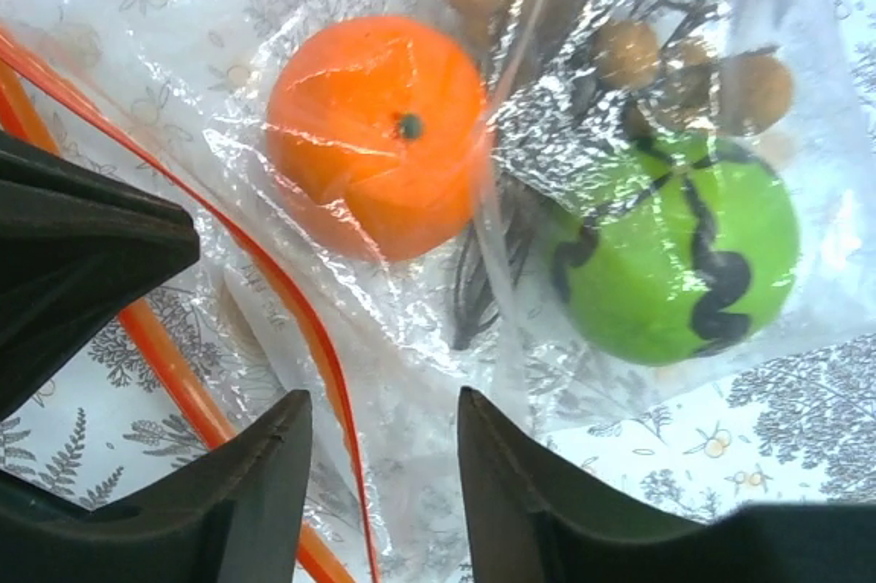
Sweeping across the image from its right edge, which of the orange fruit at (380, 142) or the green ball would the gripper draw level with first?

The green ball

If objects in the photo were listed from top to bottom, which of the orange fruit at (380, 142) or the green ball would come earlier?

The orange fruit

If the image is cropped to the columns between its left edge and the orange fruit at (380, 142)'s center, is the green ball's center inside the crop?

No

